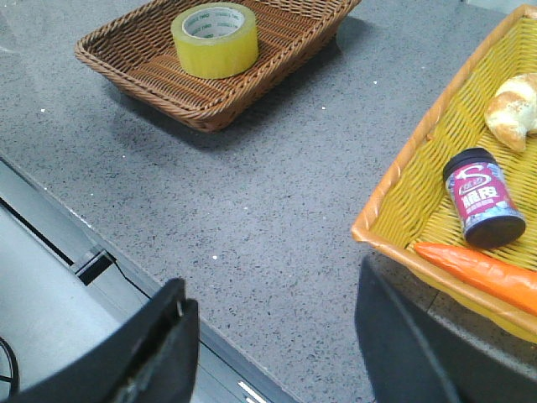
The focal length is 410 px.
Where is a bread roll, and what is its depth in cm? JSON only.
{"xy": [512, 111], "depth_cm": 41.9}
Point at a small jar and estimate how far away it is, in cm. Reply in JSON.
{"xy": [492, 222], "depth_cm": 33.4}
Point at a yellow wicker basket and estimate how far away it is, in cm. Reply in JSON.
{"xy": [409, 210], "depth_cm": 36.3}
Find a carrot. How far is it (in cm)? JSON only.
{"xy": [512, 283], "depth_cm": 30.8}
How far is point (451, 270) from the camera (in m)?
0.33
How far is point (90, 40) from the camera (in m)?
0.53
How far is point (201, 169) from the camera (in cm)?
46.3
